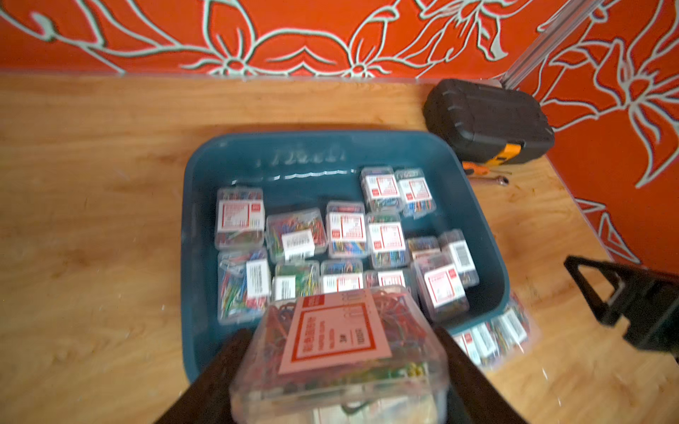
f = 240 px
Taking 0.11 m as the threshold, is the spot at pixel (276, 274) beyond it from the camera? Yes.
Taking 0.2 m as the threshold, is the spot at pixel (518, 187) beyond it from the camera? Yes.
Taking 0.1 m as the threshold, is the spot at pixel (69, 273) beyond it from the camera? Yes.
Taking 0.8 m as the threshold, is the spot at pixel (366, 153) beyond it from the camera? No.
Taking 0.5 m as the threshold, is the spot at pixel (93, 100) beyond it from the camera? No.
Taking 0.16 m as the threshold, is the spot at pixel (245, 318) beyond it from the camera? Yes.
